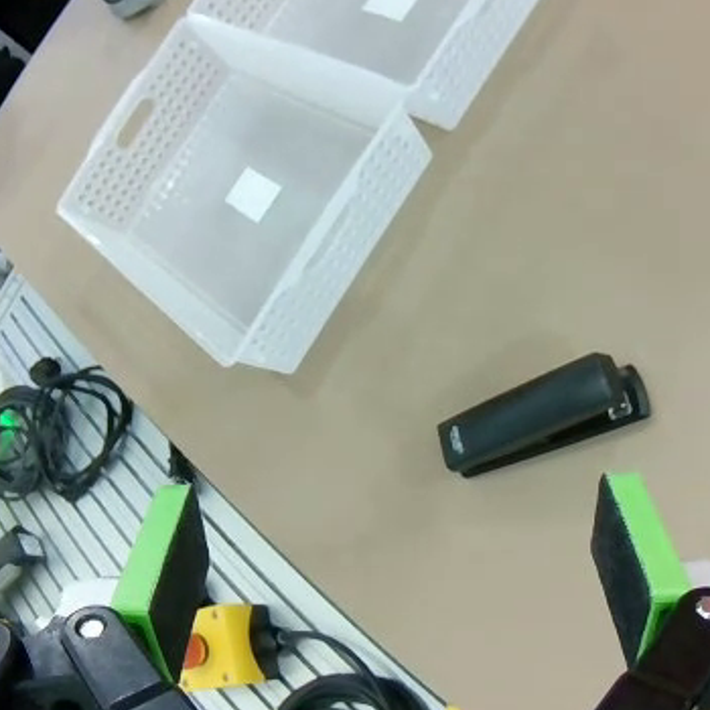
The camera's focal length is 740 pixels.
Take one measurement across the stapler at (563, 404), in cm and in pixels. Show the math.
Real size ~ 12.0 cm
Endpoints: (441, 447), (639, 379)
Apparent size = sqrt((639 - 441)**2 + (447 - 379)**2) = 209 px
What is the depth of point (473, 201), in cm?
50.5
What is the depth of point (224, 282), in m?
0.593
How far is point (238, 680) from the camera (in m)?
0.559
